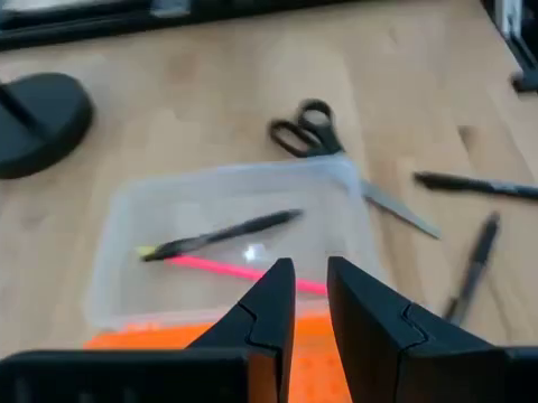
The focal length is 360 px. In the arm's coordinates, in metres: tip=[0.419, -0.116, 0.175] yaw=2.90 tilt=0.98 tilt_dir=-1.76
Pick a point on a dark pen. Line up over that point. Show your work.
Dark pen: pixel (221, 237)
Going straight down, the gripper lands at: (311, 380)
Gap right in the picture ≈ -0.072 m
Gap up in the picture ≈ 0.118 m
Picture right, in the arm's axes = (cos(yaw), sin(yaw)) = (cos(2.90), sin(2.90)) = (-0.971, 0.239)
Picture up, in the arm's axes = (-sin(yaw), cos(yaw)) = (-0.239, -0.971)
Move = gap right * picture right + gap up * picture up = -0.072 * (-0.971, 0.239) + 0.118 * (-0.239, -0.971) = (0.042, -0.132) m
Goal = tip + move = (0.419, -0.116) + (0.042, -0.132) = (0.461, -0.248) m
Distance to move = sqrt(0.042^2 + (-0.132)^2) = 0.139 m
Already lined up (within 0.02 m)? 0.139 >= 0.02, so no
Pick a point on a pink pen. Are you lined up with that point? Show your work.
Pink pen: pixel (206, 263)
Going straight down, the gripper lands at: (311, 380)
Gap right in the picture ≈ -0.082 m
Gap up in the picture ≈ 0.092 m
Picture right, in the arm's axes = (cos(yaw), sin(yaw)) = (cos(2.90), sin(2.90)) = (-0.971, 0.239)
Picture up, in the arm's axes = (-sin(yaw), cos(yaw)) = (-0.239, -0.971)
Move = gap right * picture right + gap up * picture up = -0.082 * (-0.971, 0.239) + 0.092 * (-0.239, -0.971) = (0.058, -0.109) m
Goal = tip + move = (0.419, -0.116) + (0.058, -0.109) = (0.477, -0.225) m
Distance to move = sqrt(0.058^2 + (-0.109)^2) = 0.123 m
Lined up (within 0.02 m)? 0.123 >= 0.02, so no
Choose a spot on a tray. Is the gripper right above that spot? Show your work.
Tray: pixel (138, 225)
Going straight down, the gripper lands at: (311, 380)
Gap right in the picture ≈ -0.155 m
Gap up in the picture ≈ 0.138 m
Picture right, in the arm's axes = (cos(yaw), sin(yaw)) = (cos(2.90), sin(2.90)) = (-0.971, 0.239)
Picture up, in the arm's axes = (-sin(yaw), cos(yaw)) = (-0.239, -0.971)
Move = gap right * picture right + gap up * picture up = -0.155 * (-0.971, 0.239) + 0.138 * (-0.239, -0.971) = (0.118, -0.171) m
Goal = tip + move = (0.419, -0.116) + (0.118, -0.171) = (0.537, -0.287) m
Distance to move = sqrt(0.118^2 + (-0.171)^2) = 0.208 m
Lined up (within 0.02 m)? 0.208 >= 0.02, so no
